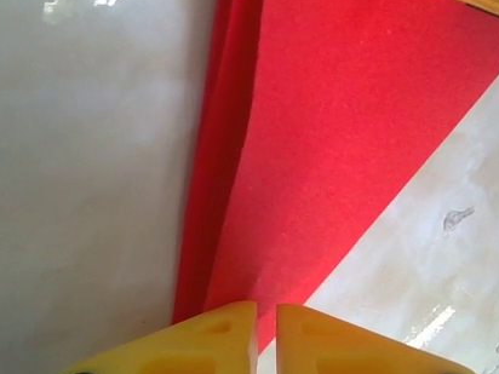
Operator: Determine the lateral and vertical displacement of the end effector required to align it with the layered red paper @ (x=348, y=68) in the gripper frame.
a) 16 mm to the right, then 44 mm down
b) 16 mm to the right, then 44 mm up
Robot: b
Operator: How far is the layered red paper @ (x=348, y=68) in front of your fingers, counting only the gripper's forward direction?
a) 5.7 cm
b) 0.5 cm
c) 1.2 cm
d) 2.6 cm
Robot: d
